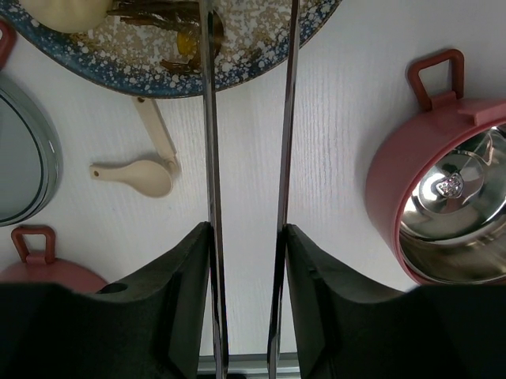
### Are my finger tips less than 30 centimeters off from the speckled plate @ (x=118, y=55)?
yes

### What's the lateral misalignment of the red handle @ (x=18, y=234) relative to the jaws in centimeters? Answer in a sentence.
The lateral shift required before the jaws line up with the red handle @ (x=18, y=234) is 22.3 centimeters to the left.

### tcp to the red handle @ (x=18, y=234) along the approach axis, how far
[centimeters] Answer in a sentence.
The approach-axis offset between the TCP and the red handle @ (x=18, y=234) is 7.4 centimeters.

